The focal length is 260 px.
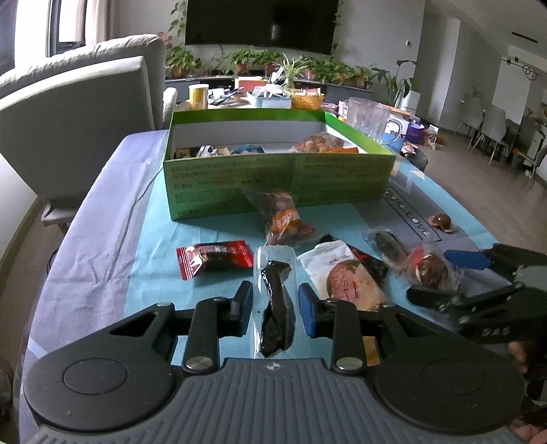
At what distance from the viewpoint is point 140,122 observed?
0.61 meters

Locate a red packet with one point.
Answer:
(214, 257)

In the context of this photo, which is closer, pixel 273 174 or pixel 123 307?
pixel 123 307

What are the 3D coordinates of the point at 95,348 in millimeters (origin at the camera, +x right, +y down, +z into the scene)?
(-52, 35, 55)

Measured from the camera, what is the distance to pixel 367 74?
260.3cm

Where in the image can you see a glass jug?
[369, 115]

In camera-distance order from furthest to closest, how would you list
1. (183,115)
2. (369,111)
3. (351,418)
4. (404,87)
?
(404,87) → (369,111) → (183,115) → (351,418)

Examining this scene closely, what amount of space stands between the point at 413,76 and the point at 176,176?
3.98 m

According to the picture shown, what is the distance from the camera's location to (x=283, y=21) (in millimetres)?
2064

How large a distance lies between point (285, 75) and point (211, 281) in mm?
1476

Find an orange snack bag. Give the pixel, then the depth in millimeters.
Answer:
(283, 218), 240 millimeters

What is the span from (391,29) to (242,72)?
7.057 feet

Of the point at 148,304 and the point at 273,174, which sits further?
the point at 273,174

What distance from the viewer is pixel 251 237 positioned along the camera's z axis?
0.837 ft

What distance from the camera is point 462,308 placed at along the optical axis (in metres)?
0.14

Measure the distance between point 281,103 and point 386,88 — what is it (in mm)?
2625

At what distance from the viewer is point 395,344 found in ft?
0.21

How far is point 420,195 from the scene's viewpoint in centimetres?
37.0

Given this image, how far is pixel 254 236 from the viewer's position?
257 mm

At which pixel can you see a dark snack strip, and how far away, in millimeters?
(275,307), 130 millimeters

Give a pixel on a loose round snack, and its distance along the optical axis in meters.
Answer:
[441, 222], 0.297 meters

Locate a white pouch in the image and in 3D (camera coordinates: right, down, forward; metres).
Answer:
[342, 277], at (0.055, 0.039, 0.198)

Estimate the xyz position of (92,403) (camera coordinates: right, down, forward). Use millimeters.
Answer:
(-40, 39, 36)
